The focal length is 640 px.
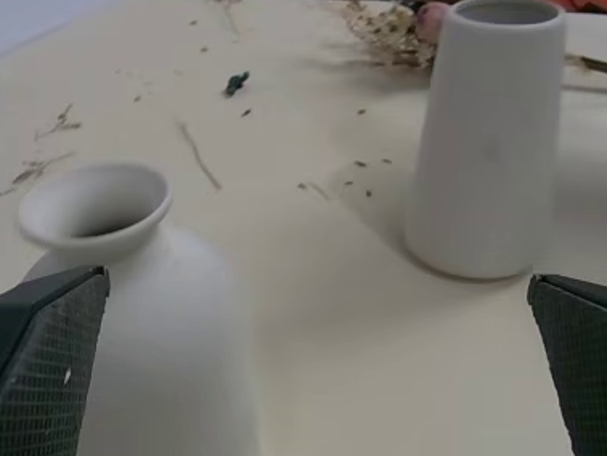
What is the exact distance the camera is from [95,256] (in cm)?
16.9

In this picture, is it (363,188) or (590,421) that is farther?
(363,188)

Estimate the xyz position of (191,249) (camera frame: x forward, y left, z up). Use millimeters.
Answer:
(197, 35, -7)

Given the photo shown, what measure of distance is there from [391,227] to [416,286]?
5.4cm

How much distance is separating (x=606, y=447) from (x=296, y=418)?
202 millimetres

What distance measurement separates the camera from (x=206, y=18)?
790 millimetres

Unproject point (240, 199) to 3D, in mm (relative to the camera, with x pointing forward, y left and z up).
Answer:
(421, 42, 18)

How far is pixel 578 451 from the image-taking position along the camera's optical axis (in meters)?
0.089

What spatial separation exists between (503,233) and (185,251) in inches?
7.15

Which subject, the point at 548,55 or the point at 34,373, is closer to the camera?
the point at 34,373

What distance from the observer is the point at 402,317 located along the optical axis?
0.321 metres

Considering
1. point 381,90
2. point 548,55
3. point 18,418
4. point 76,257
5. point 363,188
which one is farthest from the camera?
point 381,90

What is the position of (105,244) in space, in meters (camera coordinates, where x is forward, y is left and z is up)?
(0.167, 0.053, -0.005)

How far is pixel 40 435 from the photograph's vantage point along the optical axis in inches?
2.85

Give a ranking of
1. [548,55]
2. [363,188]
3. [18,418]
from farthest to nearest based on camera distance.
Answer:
[363,188], [548,55], [18,418]

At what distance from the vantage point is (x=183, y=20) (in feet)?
2.585

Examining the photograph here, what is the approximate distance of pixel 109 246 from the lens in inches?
6.60

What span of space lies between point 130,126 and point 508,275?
338mm

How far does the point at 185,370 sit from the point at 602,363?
125 mm

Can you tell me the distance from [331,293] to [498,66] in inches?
5.44

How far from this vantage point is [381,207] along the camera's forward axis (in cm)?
40.1

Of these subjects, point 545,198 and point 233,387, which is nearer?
point 233,387

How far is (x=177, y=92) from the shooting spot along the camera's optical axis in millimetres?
586
